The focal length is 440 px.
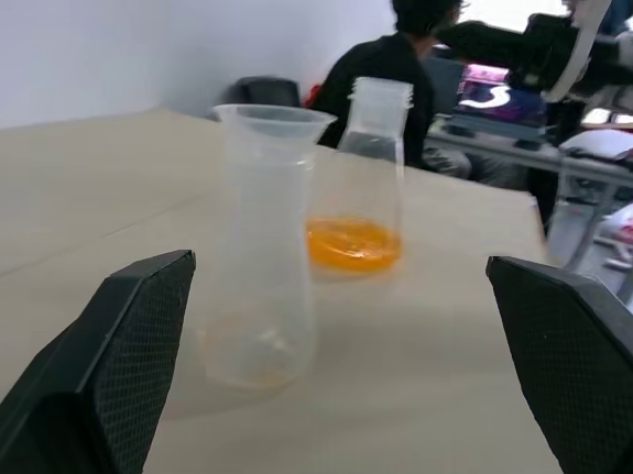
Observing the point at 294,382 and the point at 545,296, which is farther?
the point at 294,382

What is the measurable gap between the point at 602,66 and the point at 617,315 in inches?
12.39

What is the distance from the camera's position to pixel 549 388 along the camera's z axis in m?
0.076

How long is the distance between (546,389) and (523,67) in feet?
1.004

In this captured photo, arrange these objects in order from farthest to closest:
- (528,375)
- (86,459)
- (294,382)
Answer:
(294,382) > (528,375) > (86,459)

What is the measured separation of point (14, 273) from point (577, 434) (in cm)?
34.5

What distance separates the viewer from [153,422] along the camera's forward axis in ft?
0.245

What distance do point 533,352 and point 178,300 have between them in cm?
7.2

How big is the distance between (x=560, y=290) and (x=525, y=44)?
0.302 m

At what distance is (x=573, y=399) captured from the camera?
6.9cm

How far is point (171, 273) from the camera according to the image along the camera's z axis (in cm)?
8.5

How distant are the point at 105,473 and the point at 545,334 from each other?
7.6 centimetres

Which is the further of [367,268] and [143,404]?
[367,268]

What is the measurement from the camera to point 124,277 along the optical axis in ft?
0.243

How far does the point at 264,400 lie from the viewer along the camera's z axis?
0.221 meters

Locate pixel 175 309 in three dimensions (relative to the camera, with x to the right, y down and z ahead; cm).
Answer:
(-2.9, 1.5, 8.7)

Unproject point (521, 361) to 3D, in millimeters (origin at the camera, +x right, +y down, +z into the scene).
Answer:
(43, 26, 91)

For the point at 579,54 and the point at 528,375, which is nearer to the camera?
the point at 528,375

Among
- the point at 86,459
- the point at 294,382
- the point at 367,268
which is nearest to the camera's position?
the point at 86,459

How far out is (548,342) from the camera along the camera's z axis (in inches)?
3.04

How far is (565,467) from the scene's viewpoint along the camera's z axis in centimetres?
7.2

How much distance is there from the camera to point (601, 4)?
0.289m

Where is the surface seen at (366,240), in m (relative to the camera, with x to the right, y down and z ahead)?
(0.042, 0.003, 0.369)
